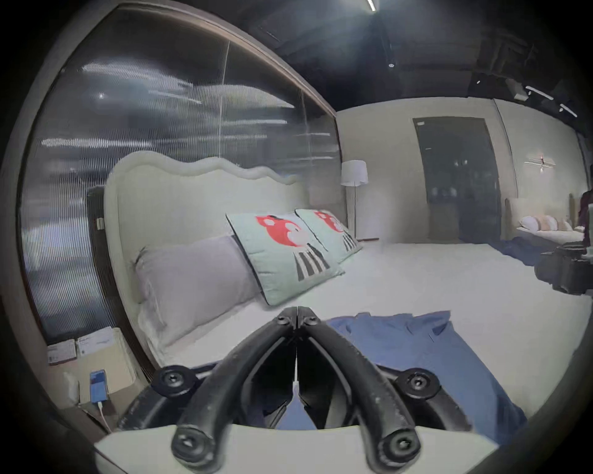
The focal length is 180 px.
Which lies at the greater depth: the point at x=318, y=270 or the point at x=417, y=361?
The point at x=318, y=270
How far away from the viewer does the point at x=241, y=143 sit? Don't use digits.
Forty-one inches
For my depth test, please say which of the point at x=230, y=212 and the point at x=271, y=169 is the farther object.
The point at x=271, y=169
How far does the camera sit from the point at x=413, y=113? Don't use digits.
Eighty inches
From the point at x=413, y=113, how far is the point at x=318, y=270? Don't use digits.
One hundred twenty-six inches
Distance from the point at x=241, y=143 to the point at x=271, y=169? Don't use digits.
Twelve inches
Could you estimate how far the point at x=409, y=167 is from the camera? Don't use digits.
Ninety inches
